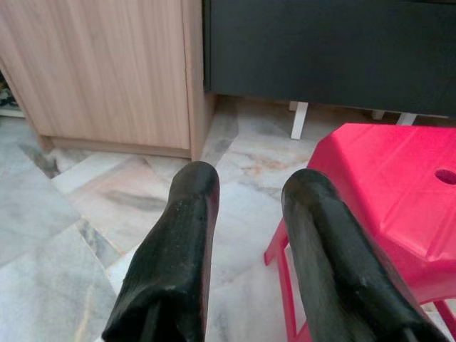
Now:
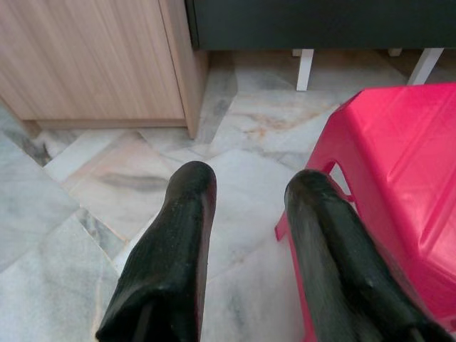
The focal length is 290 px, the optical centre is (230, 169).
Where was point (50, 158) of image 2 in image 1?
[58, 172]
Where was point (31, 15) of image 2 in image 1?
[76, 47]
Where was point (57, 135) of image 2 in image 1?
[68, 153]
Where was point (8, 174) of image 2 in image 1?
[17, 183]
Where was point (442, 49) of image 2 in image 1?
[415, 115]
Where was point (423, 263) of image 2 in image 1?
[385, 238]
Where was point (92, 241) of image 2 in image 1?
[89, 250]
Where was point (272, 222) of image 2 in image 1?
[261, 248]
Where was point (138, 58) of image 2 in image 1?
[158, 91]
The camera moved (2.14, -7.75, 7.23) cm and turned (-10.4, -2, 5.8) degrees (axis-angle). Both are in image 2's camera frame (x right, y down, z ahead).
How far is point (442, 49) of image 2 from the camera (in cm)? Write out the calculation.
In image 1: (415, 115)
Lens distortion: small
Without the rotation = (415, 115) rotated by (10.4, 2, -5.8) degrees = (431, 35)
Parallax in y = 35 − 49 = -14 px
Pixels from centre = 35 − 169 = -134 px
Depth = (focal length × move down − pixels from centre × move ahead) / parallax = (290 × (-7.75) − (-134) × 7.23) / (-14) = (-2247.5 − (-968.82)) / (-14) = -1278.68 / (-14) = 91.3 cm
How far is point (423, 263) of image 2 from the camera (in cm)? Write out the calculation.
In image 1: (385, 238)
Lens distortion: small
Without the rotation = (385, 238) rotated by (10.4, 2, -5.8) degrees = (398, 169)
Parallax in y = 169 − 263 = -94 px
Pixels from centre = 169 − 169 = 0 px
Depth = (focal length × move down − pixels from centre × move ahead) / parallax = (290 × (-7.75) − 0 × 7.23) / (-94) = (-2247.5 − 0) / (-94) = -2247.5 / (-94) = 23.9 cm
